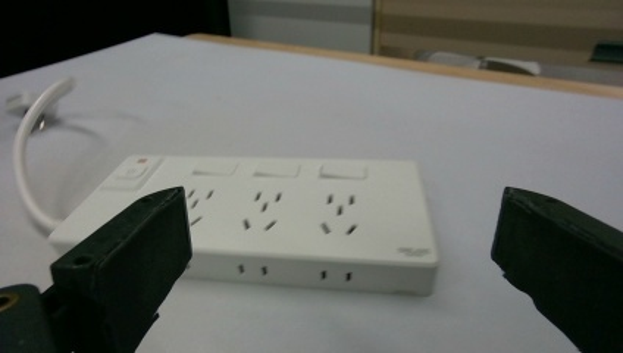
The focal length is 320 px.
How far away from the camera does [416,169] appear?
0.206 m

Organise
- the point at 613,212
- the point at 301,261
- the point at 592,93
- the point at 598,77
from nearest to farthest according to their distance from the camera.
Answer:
the point at 301,261 < the point at 613,212 < the point at 592,93 < the point at 598,77

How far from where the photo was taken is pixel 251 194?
0.646 feet

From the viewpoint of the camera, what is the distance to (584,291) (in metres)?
0.066

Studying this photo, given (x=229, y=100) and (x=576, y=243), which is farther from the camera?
(x=229, y=100)

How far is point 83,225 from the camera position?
184 millimetres

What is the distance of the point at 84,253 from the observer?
6.1 cm

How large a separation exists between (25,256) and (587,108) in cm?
47.0

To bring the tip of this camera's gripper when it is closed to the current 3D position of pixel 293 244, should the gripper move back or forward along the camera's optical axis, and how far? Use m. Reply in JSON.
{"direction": "forward", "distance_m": 0.052}

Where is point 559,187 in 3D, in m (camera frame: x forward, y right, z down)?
(0.218, 0.171, 0.008)

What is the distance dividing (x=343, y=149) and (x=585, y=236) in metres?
0.212

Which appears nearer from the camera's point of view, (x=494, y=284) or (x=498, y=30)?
(x=494, y=284)

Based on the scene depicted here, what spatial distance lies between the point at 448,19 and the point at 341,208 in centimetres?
135.8

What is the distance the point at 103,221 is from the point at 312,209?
0.400ft

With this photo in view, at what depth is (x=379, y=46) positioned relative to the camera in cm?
144.5

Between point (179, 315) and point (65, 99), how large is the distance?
39.4 cm

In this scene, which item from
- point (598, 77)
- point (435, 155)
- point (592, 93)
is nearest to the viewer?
point (435, 155)

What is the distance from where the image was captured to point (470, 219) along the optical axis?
0.659 feet

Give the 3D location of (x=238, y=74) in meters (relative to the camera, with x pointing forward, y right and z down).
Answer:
(0.440, -0.100, -0.141)

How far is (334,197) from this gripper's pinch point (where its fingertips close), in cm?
7.8

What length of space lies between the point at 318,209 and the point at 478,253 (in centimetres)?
9.4

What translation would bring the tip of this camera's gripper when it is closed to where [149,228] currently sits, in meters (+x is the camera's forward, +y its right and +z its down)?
(-0.040, -0.046, 0.005)

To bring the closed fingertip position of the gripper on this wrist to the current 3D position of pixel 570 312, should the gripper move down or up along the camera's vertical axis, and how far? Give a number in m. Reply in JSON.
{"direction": "down", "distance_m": 0.023}

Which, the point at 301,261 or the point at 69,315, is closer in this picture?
the point at 69,315

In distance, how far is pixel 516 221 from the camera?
8.1 centimetres

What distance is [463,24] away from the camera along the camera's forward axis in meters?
1.241

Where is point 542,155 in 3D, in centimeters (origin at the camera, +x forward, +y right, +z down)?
(24.8, 18.2, -1.6)
